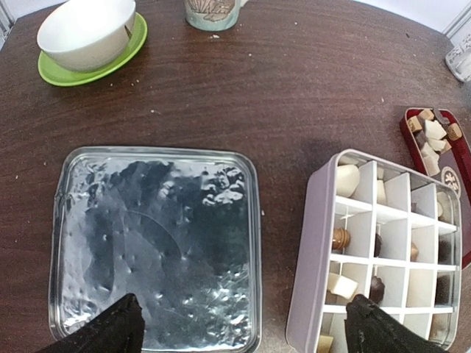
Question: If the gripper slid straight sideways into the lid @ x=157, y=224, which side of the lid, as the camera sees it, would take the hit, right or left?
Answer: right

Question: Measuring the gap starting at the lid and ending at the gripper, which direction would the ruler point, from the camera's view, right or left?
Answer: right

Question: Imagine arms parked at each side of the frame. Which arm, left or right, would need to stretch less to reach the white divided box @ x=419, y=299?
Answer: right

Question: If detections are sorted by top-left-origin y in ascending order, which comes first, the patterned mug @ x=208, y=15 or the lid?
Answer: the patterned mug

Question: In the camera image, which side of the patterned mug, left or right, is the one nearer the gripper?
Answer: right

